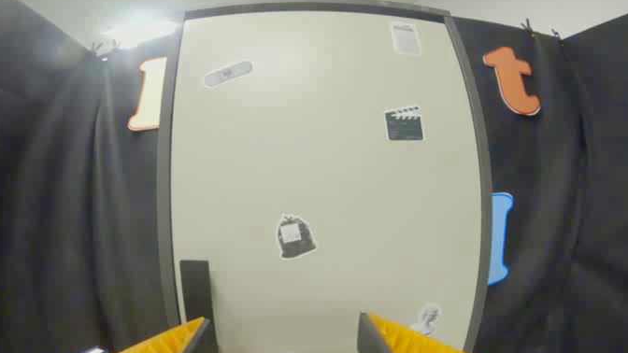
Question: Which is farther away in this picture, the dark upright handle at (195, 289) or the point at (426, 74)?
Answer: The point at (426, 74)

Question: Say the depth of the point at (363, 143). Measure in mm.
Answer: Approximately 303 mm

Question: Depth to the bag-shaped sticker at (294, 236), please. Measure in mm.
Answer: Approximately 290 mm

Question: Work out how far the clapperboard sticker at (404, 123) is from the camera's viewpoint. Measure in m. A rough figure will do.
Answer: Approximately 0.31 m

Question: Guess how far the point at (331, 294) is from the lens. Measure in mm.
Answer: Approximately 284 mm

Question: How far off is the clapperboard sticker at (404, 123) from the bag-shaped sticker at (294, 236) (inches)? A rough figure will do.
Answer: Approximately 7 in

